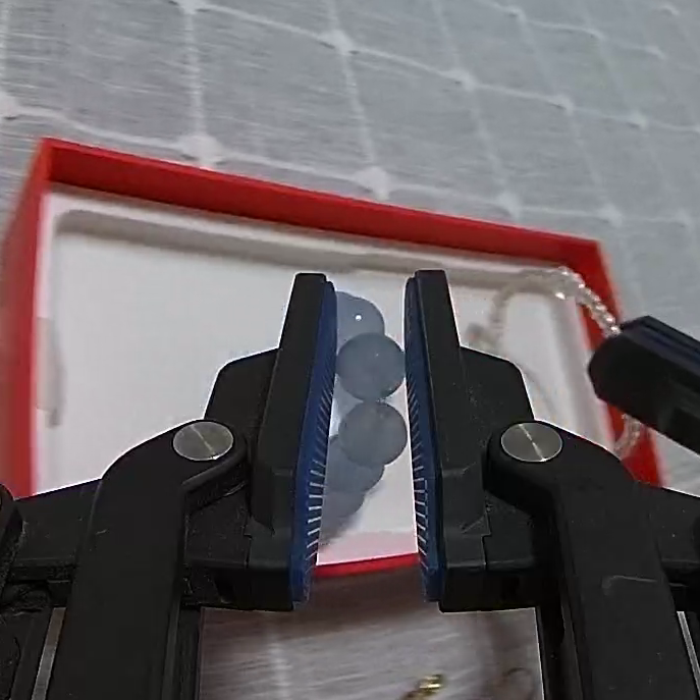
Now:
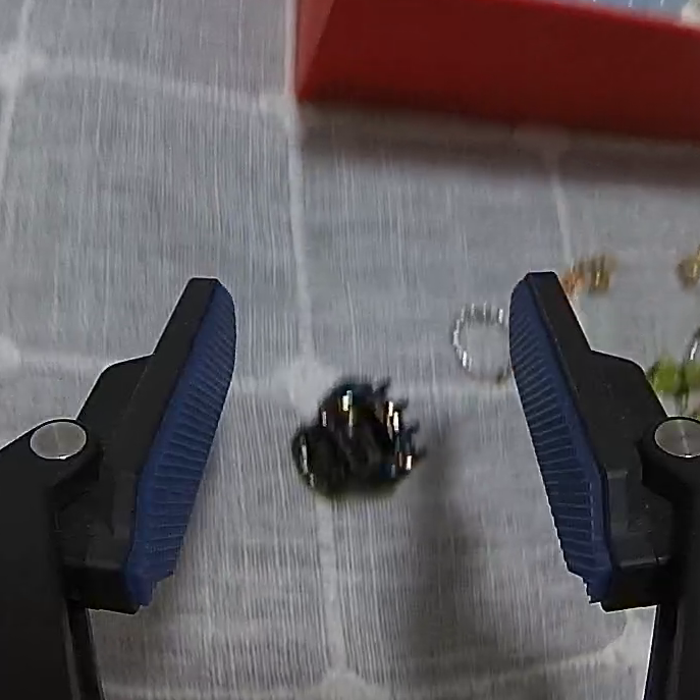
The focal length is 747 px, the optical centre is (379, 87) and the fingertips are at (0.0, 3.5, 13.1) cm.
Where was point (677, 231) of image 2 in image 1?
[401, 662]
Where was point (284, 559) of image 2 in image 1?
out of view
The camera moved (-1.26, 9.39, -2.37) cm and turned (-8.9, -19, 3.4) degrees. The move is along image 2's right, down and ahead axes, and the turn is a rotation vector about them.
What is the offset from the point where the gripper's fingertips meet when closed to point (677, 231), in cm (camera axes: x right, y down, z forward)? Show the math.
Same point in image 1: (401, 662)
Lens distortion: too large to triangulate
Depth by eye ≈ 20.5 cm
Right of the camera ≈ 8.8 cm
Down from the camera ≈ 4.2 cm
Offset = (right, down, depth) - fingertips = (8.8, 4.2, 20.5) - (0.0, 3.5, 13.1) = (8.8, 0.7, 7.4) cm
Would closing now pinch that exact spot? no
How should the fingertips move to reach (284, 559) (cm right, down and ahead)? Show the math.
Same point in image 1: out of view, so can't triangulate
Depth by eye ≈ 13.1 cm
Right of the camera ≈ -2.0 cm
Down from the camera ≈ 9.7 cm
Offset = (right, down, depth) - fingertips = (-2.0, 9.7, 13.1) - (0.0, 3.5, 13.1) = (-2.0, 6.2, 0.0) cm
Would closing now pinch that exact spot? no
